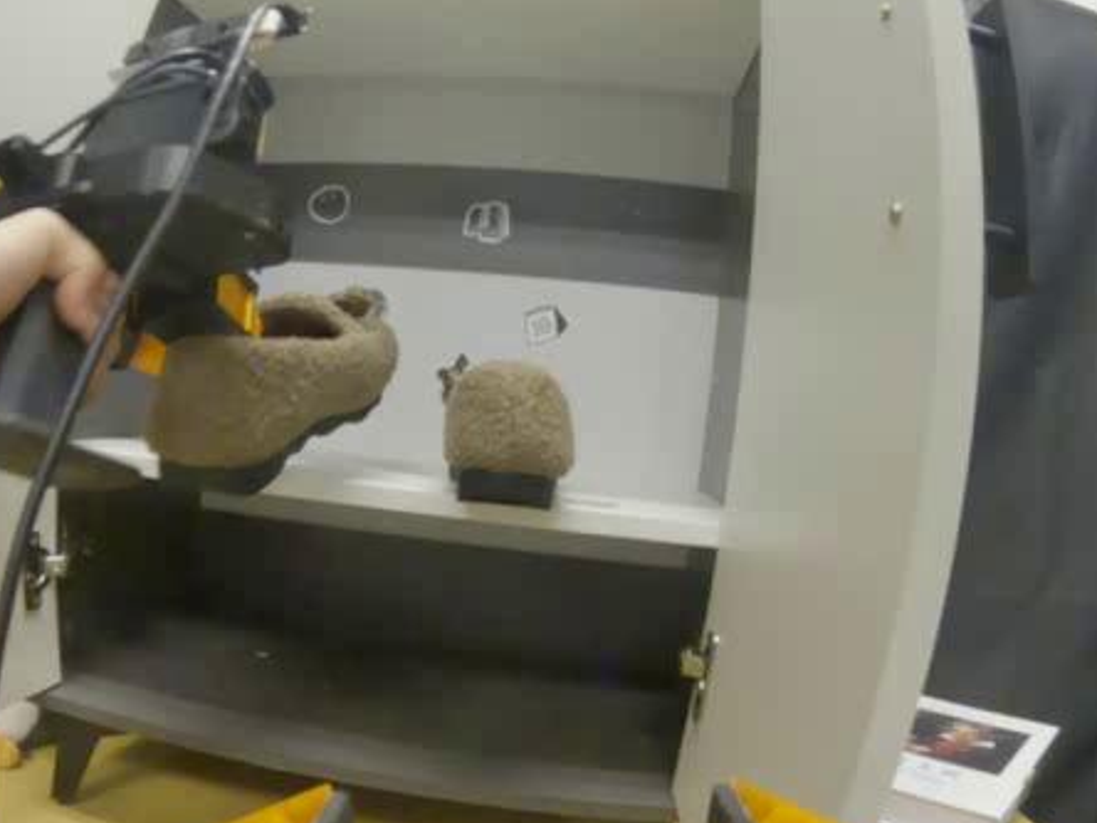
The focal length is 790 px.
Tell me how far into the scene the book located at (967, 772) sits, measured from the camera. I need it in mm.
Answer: 557 mm or so.
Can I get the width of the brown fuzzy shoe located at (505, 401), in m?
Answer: About 0.067 m across.
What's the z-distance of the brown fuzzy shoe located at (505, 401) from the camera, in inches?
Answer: Approximately 16.1 in.
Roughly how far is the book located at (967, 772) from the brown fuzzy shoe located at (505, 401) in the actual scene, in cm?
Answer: About 52.5 cm, straight-line.
